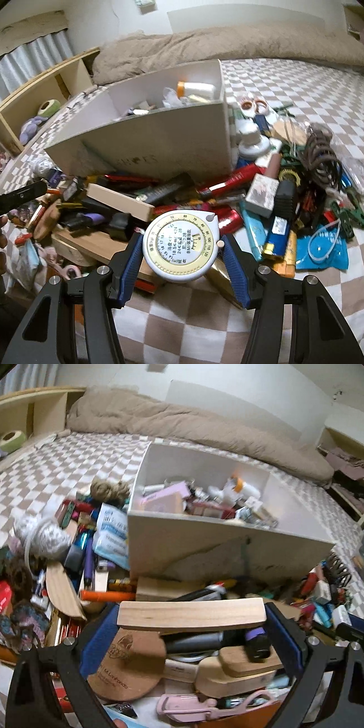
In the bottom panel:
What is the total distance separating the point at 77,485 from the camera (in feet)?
1.132

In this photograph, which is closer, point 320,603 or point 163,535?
point 163,535

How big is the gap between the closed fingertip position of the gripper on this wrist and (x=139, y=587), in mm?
70

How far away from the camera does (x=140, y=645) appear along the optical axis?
14.0 centimetres

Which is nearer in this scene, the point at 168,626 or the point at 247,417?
the point at 168,626

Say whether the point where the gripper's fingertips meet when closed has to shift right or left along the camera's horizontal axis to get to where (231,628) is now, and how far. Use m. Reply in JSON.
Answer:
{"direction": "right", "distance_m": 0.025}

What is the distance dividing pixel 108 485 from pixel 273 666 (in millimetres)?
347

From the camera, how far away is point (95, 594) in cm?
14.8

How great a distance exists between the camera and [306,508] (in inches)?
10.57

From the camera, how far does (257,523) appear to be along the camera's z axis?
0.321 m

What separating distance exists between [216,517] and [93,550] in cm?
20.0

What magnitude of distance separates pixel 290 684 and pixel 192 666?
0.457ft

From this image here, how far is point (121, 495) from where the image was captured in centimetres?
29.4

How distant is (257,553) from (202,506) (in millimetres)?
130

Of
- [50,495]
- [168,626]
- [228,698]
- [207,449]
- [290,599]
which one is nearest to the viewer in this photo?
[168,626]

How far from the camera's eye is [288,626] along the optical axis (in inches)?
2.84

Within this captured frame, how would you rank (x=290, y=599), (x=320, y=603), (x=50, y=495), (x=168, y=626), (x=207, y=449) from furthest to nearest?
(x=207, y=449) → (x=50, y=495) → (x=320, y=603) → (x=290, y=599) → (x=168, y=626)

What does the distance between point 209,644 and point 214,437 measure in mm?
1000

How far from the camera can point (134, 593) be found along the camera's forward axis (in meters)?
0.184

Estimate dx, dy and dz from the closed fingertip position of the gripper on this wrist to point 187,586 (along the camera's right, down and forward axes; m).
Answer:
(0.001, 0.005, 0.065)

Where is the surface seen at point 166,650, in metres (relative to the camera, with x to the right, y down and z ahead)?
(-0.017, 0.104, 0.148)

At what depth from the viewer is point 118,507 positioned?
0.985 ft

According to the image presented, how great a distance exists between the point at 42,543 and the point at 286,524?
0.427m

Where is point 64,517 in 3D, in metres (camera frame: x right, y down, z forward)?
(-0.184, -0.047, 0.221)

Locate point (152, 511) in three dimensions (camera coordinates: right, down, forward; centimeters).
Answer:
(-4.7, -5.4, 26.8)

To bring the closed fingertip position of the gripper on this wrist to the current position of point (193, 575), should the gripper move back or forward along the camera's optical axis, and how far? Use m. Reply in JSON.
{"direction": "forward", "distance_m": 0.065}

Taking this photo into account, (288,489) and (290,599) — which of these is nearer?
(290,599)
